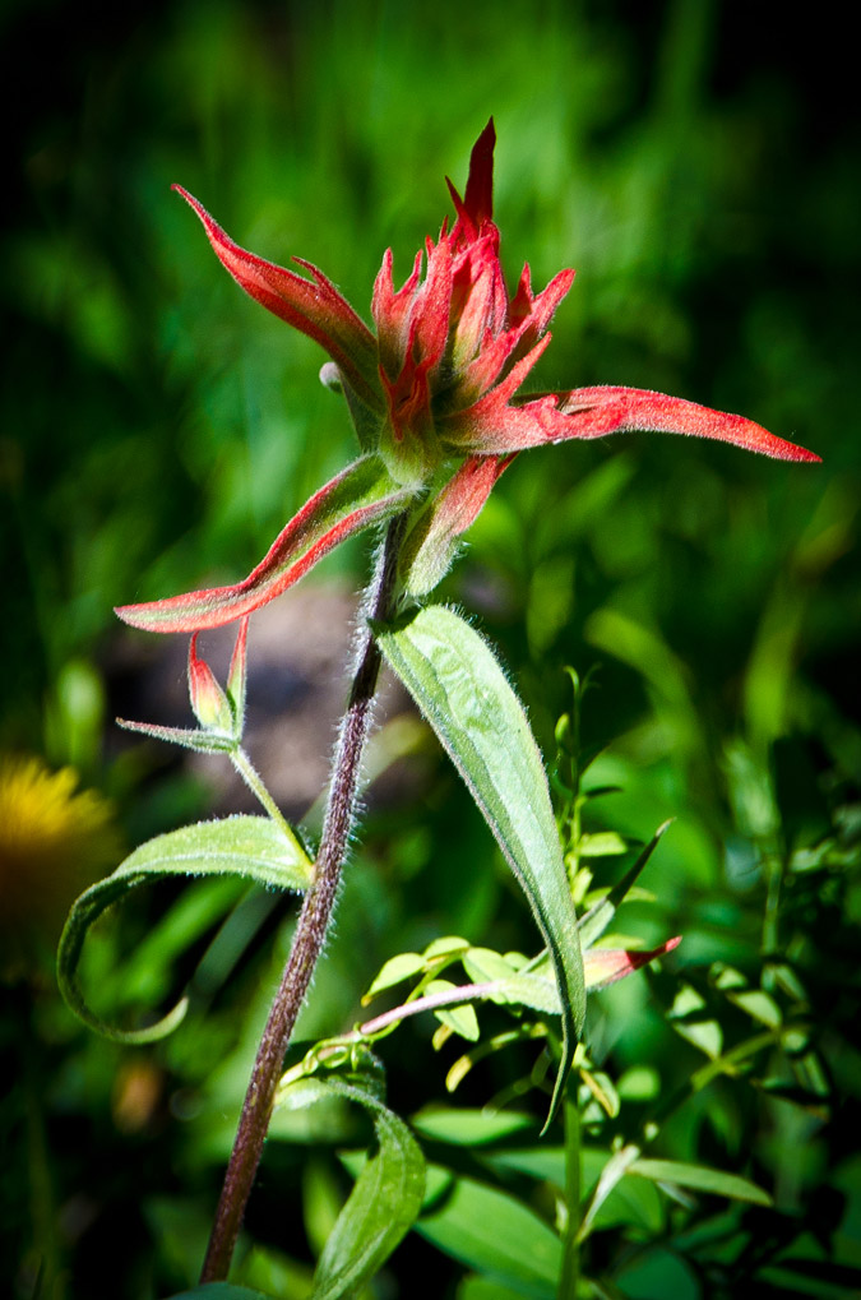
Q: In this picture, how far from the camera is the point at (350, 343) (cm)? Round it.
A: around 14 cm
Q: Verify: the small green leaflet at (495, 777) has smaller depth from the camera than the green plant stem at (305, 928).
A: yes
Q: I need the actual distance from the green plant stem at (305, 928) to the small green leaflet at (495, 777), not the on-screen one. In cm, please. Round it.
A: around 3 cm
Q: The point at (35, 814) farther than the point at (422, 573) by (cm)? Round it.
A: around 6 cm
